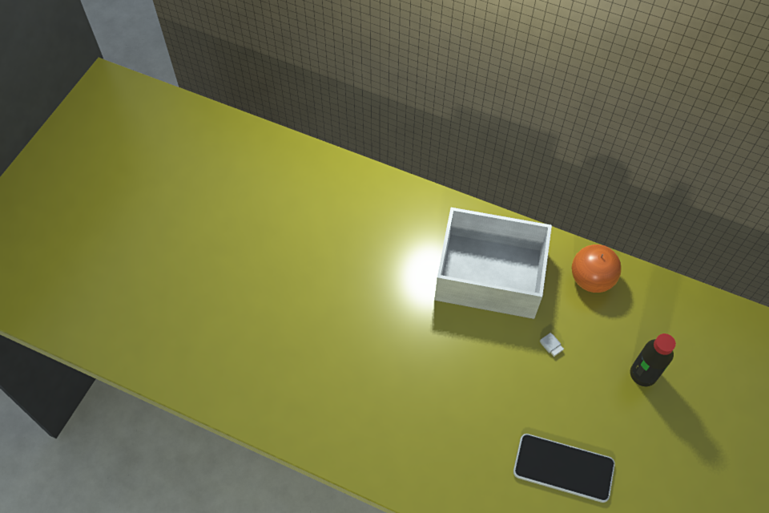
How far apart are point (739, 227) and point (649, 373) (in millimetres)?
491

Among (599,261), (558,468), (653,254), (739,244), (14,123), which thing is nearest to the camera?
(558,468)

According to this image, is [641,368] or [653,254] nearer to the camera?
[641,368]

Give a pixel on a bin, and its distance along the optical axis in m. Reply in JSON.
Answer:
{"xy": [493, 263], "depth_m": 1.534}

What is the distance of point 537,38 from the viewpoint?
1523 millimetres

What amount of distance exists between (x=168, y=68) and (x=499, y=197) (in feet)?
4.53

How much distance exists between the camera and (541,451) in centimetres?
135.9

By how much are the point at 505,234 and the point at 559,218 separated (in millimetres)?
448

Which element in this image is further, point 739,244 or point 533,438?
point 739,244

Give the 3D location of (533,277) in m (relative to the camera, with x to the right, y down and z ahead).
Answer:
(0.263, 0.037, 1.520)

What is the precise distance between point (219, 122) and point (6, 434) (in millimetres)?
1096

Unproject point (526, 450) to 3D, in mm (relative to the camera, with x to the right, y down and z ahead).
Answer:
(224, 306, 1360)

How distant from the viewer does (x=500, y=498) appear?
1330 mm

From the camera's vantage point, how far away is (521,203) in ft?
6.39

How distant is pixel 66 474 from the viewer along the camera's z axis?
85.09 inches

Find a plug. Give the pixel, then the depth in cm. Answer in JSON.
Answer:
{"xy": [551, 345], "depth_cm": 144.7}

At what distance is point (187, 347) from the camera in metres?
1.45

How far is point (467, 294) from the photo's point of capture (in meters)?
1.46

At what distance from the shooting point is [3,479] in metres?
2.15
